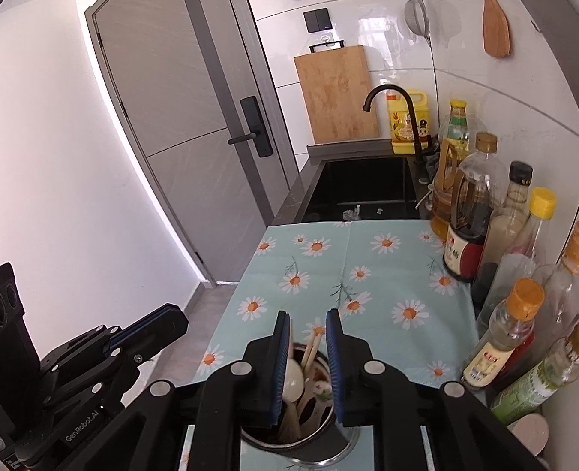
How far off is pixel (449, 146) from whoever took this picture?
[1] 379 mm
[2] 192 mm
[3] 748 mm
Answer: 1
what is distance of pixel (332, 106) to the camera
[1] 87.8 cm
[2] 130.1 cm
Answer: 1
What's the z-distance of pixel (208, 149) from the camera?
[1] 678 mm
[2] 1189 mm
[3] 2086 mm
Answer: 2
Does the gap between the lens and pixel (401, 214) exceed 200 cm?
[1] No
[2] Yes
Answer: 1
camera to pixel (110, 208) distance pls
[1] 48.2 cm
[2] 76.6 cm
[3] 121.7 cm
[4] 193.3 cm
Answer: 3
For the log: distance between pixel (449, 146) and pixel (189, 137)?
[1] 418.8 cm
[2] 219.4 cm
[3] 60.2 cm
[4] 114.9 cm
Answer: 4
